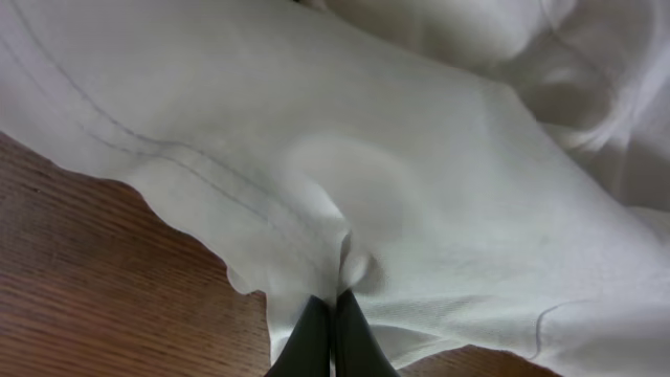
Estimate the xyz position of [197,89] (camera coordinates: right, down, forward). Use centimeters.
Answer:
(-3.4, -2.4, 8.2)

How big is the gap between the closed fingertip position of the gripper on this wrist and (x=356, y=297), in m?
0.010

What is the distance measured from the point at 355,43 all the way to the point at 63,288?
0.100 m

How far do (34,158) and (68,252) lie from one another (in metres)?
0.025

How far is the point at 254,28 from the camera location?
8.1cm

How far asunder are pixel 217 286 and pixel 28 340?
4.9cm

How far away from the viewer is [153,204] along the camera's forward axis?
0.089 meters

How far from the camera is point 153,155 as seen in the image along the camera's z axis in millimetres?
86

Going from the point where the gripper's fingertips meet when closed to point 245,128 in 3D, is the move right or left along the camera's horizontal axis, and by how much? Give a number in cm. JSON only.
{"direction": "left", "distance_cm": 2.3}

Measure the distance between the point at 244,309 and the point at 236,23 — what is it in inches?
3.07

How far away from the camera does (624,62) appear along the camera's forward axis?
0.346 feet

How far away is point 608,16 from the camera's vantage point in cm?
10.3

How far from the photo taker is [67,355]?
0.092m

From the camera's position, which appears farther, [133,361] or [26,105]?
[133,361]

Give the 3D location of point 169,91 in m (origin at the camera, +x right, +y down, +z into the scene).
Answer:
(-0.040, -0.023, 0.081)

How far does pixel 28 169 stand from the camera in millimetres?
80

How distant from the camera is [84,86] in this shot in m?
0.078

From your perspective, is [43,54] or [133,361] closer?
[43,54]

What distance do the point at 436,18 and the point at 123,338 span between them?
0.124m

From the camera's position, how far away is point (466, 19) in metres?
0.093

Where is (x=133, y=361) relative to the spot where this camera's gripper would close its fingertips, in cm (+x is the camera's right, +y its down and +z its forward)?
(-5.7, 1.6, 0.2)

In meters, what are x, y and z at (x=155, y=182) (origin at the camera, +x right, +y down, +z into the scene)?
(-0.047, -0.002, 0.087)

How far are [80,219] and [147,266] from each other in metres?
0.020
